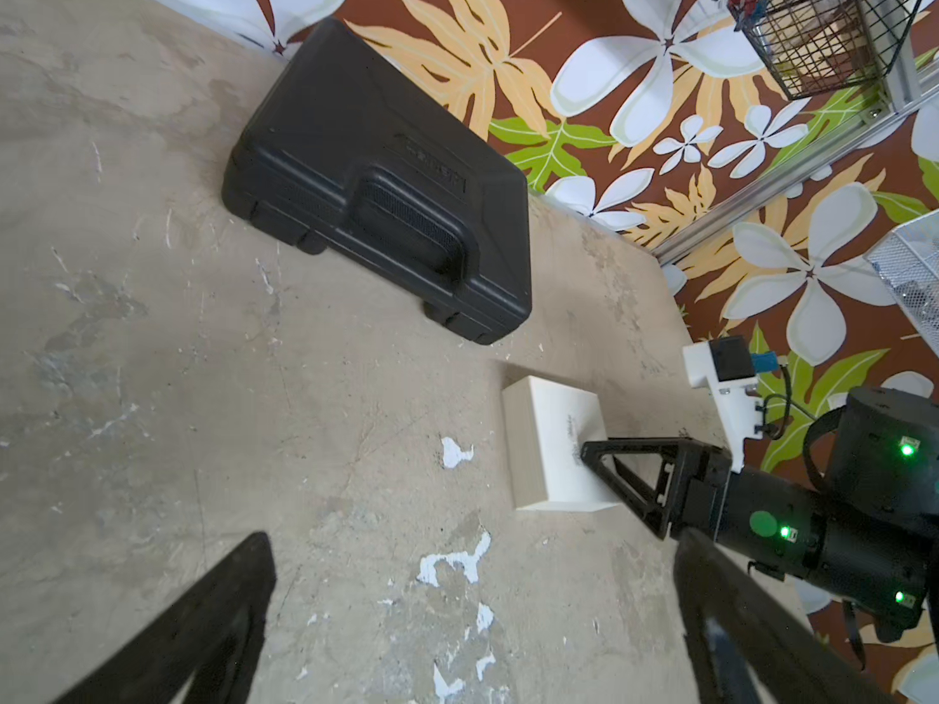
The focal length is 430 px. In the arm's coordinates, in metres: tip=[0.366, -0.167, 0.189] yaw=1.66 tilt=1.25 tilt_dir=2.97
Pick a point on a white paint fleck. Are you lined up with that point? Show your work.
White paint fleck: at (456, 454)
Spot straight below the gripper: (257, 630)
Gap right in the picture ≈ 0.106 m
Gap up in the picture ≈ 0.106 m
Picture right, in the arm's axes = (cos(yaw), sin(yaw)) = (cos(1.66), sin(1.66)) = (-0.089, 0.996)
Picture up, in the arm's axes = (-sin(yaw), cos(yaw)) = (-0.996, -0.089)
Move = gap right × picture right + gap up × picture up = 0.106 × (-0.089, 0.996) + 0.106 × (-0.996, -0.089) = (-0.115, 0.096) m
Goal = tip + move = (0.366, -0.167) + (-0.115, 0.096) = (0.251, -0.071) m
Length of the move = √((-0.115)² + 0.096²) = 0.150 m
Lined up (within 0.02 m)? 0.150 ≥ 0.02, so no
